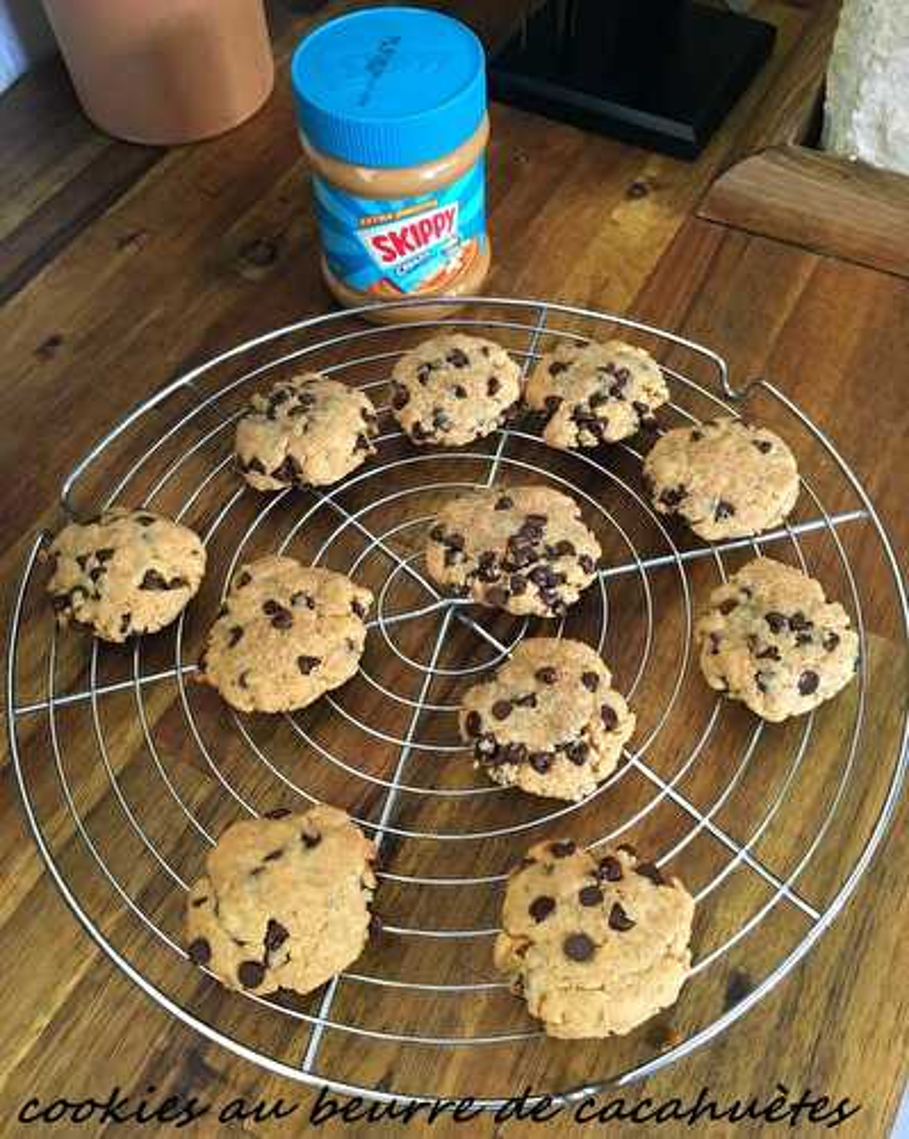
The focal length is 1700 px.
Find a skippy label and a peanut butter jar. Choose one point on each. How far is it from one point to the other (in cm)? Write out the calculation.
Skippy label: pixel (402, 235), depth ≈ 68.9 cm
Peanut butter jar: pixel (395, 153), depth ≈ 65.6 cm
Offset in the image plane ≈ 2.5 cm
Depth offset = 68.9 − 65.6 = 3.3 cm
Distance = √(offset in the image plane² + depth offset²) = √(2.5² + 3.3²) = 4.1 cm
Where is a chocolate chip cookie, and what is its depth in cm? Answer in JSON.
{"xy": [593, 939], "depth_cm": 56.1}
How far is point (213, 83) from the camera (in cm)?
79.8
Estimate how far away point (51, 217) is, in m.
0.800
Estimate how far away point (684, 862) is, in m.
0.600
